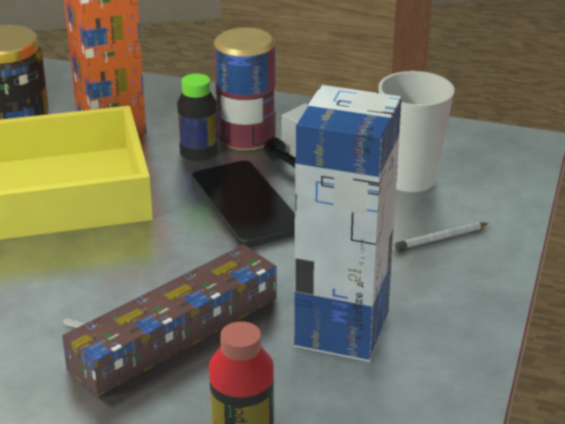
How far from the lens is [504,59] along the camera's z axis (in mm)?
3659

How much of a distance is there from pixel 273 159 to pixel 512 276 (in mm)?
312

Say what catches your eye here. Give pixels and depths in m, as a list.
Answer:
- pencil (439,235): 1.171 m
- cup (419,125): 1.197 m

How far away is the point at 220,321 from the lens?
105.1 centimetres

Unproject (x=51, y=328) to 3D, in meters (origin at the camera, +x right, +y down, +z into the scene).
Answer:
(-0.205, 0.103, 1.059)

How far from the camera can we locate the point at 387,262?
1026 millimetres

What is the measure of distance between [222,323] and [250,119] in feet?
1.029

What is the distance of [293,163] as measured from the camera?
50.10 inches

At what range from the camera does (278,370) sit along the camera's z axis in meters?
1.012

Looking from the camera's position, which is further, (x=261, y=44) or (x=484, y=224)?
(x=261, y=44)

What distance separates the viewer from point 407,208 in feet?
4.018

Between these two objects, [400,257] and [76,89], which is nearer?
[400,257]

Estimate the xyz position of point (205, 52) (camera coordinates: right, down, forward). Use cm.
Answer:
(-24.0, -49.4, 370.0)

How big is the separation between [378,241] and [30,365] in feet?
1.036

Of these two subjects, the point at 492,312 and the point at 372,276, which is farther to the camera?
the point at 492,312

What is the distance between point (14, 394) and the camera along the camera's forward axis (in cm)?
98.6

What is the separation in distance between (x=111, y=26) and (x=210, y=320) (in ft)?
1.275

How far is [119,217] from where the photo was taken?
3.922 feet
